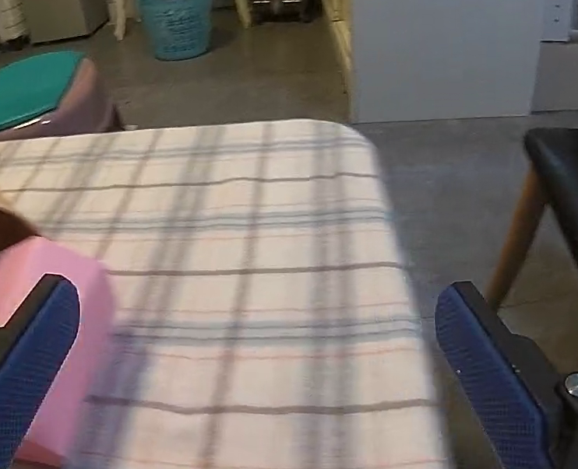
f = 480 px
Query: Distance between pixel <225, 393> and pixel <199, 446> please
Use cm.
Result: About 3.1 centimetres.
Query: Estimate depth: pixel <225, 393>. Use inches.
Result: Its depth is about 8.7 inches.
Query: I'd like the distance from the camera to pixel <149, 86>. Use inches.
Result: 70.1 inches from the camera.
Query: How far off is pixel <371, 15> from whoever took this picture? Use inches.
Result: That's 47.5 inches.
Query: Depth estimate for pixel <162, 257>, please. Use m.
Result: About 0.294 metres from the camera.
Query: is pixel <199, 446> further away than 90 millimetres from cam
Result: Yes
